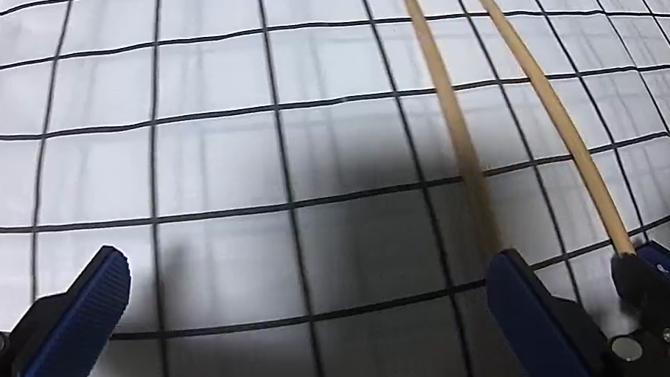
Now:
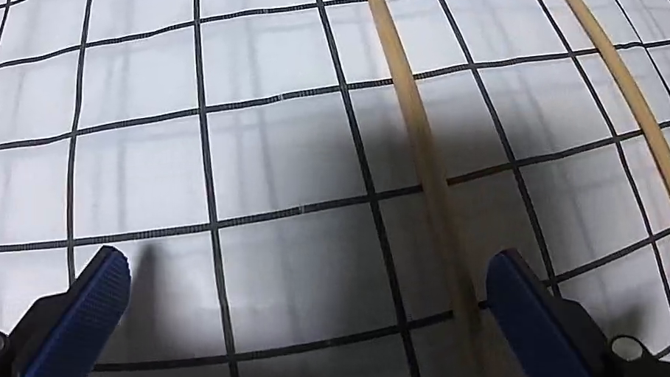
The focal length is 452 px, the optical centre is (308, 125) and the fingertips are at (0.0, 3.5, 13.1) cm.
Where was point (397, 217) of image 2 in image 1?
[443, 201]
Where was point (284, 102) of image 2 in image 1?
[346, 103]
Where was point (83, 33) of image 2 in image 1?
[155, 32]
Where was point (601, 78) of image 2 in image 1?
[602, 95]
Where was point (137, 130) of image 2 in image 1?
[216, 122]
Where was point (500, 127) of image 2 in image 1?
[521, 132]
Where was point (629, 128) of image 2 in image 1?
[625, 137]
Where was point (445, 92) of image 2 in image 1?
[478, 102]
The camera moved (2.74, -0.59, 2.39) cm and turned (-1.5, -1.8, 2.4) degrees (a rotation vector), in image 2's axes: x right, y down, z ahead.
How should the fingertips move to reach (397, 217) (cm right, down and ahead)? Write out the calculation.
Match in image 1: (443, 201)
Lens distortion: too large to triangulate
Estimated depth ≈ 12.6 cm
Right of the camera = (x − centre x) × depth ÷ focal length = (397 − 308) × 12.6 ÷ 452 = 2.5 cm
Down from the camera = (y − centre y) × depth ÷ focal length = (217 − 125) × 12.6 ÷ 452 = 2.6 cm
From the fingertips = (right, down, depth) − fingertips = (2.5, 2.6, 12.6) − (0.0, 3.5, 13.1) = (2.5, -0.9, -0.5) cm
Between the fingers? maybe
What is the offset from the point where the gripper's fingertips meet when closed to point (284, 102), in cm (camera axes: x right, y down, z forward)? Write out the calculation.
Match in image 1: (346, 103)
Lens distortion: small
Without the rotation = (346, 103) rotated by (1.5, 1.8, -2.4) degrees = (359, 89)
Parallax in x = 359 − 284 = 75 px
Pixels from centre = 359 − 308 = 51 px
Depth = (focal length × move right − pixels from centre × move ahead) ÷ parallax = (452 × 2.74 − 51 × 2.39) ÷ 75 = (1238.48 − 121.89) ÷ 75 = 1116.59 ÷ 75 = 14.9 cm
Right of the camera = (x − centre x) × depth ÷ focal length = (284 − 308) × 14.9 ÷ 452 = -0.8 cm
Down from the camera = (y − centre y) × depth ÷ focal length = (102 − 125) × 14.9 ÷ 452 = -0.8 cm
From the fingertips = (right, down, depth) − fingertips = (-0.8, -0.8, 14.9) − (0.0, 3.5, 13.1) = (-0.8, -4.3, 1.8) cm
Between the fingers? no
